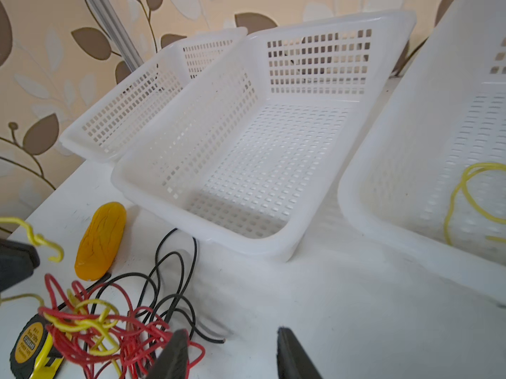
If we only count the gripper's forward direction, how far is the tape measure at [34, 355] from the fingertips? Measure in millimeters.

For the fingertips to be even with the tape measure at [34, 355], the arm must advance 112 millimeters.

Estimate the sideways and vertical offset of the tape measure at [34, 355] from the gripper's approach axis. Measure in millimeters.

In the tool frame, pointing the fingers straight at the tape measure at [34, 355] calls for a shift of 222 millimeters to the left and 177 millimeters down.

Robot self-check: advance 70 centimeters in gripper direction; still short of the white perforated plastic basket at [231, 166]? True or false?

false

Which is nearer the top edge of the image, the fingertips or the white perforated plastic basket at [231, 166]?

The white perforated plastic basket at [231, 166] is closer to the top edge than the fingertips.

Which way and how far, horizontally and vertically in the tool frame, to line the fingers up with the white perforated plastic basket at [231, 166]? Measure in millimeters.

Aligning the claw with the white perforated plastic basket at [231, 166] in the gripper's own frame takes 4 millimeters to the right and 33 millimeters down.

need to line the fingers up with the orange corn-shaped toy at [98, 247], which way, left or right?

To center on the orange corn-shaped toy at [98, 247], the arm must translate left.

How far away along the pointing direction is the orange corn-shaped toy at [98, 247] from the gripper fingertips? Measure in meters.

Only counting the approach direction, the orange corn-shaped toy at [98, 247] is forward of the fingertip plane by 0.221 meters.

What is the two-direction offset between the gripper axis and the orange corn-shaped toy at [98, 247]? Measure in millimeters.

To line the gripper up with the orange corn-shaped toy at [98, 247] in its own frame, it should move 186 millimeters to the left and 115 millimeters down.

